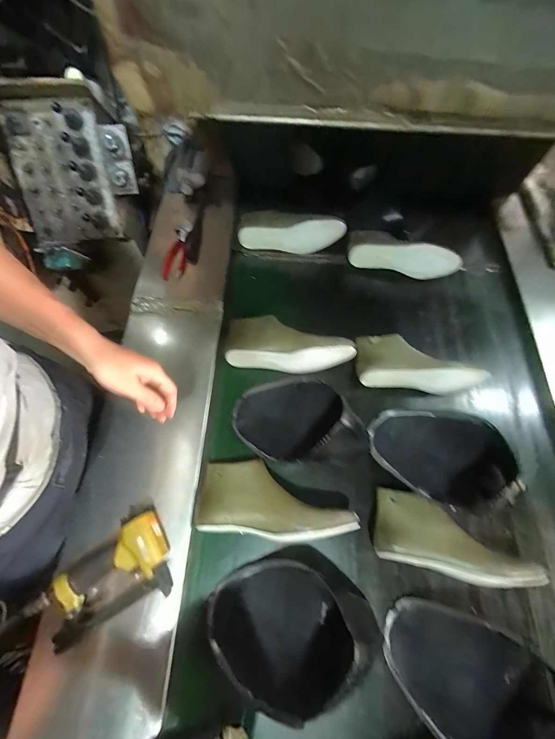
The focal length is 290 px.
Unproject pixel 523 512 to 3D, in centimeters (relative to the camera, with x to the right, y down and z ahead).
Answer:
(51.1, 29.6, 59.9)

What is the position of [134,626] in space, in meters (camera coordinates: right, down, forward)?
(-0.236, 0.425, 0.477)

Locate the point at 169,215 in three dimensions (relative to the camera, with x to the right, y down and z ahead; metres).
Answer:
(-0.350, -0.500, 0.936)

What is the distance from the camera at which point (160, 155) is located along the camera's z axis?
1.099 metres

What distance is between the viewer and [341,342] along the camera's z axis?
629mm

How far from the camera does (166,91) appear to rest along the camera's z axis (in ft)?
1.287

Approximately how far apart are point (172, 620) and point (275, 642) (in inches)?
7.15

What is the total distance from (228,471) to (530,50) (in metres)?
0.736

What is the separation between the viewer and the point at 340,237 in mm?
820

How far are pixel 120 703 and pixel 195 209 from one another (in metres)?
1.077

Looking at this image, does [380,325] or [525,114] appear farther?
[380,325]

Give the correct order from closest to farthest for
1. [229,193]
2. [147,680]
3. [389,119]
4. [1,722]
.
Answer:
[389,119]
[147,680]
[1,722]
[229,193]

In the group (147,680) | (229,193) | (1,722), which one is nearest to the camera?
(147,680)

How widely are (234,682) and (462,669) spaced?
0.387 m

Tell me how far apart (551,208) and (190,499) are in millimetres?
1516

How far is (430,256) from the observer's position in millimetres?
743

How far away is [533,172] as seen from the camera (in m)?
1.082

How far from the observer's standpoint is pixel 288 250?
83.1cm

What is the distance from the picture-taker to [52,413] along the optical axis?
0.397m

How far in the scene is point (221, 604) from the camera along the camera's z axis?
518 millimetres

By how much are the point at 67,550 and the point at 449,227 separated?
131.2 cm

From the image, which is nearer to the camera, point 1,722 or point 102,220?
point 1,722
